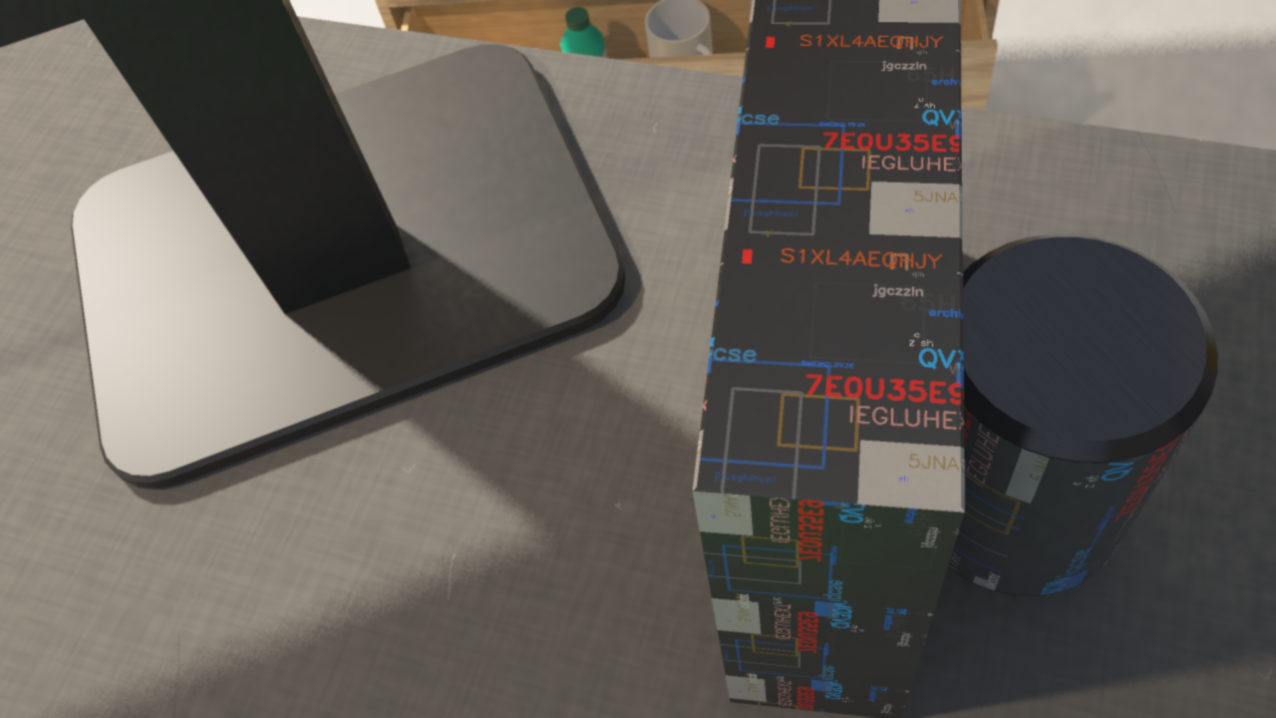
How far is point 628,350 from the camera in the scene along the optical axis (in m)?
0.46

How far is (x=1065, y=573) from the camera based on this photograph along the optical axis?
14.67 inches

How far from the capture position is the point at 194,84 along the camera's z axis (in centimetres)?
37.5

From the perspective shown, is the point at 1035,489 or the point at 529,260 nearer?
the point at 1035,489

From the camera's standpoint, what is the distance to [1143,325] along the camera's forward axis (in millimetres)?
317

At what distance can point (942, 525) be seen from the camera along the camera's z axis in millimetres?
241

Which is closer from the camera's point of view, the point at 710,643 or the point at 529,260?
the point at 710,643

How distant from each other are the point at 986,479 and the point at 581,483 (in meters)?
0.16

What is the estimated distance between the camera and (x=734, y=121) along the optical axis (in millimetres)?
518

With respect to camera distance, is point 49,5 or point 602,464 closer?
point 49,5

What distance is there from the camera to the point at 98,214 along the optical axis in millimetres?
519

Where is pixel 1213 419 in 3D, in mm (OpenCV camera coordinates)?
(207, 22, 418)

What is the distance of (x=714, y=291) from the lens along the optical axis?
0.47 m

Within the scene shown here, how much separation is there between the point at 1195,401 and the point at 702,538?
141 millimetres

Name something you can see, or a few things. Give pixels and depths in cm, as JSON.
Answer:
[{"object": "can", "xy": [1071, 404], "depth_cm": 30.7}]

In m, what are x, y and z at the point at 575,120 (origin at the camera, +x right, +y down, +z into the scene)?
(-0.028, -0.109, 0.529)

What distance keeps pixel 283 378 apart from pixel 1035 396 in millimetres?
290

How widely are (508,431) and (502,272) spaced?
69mm
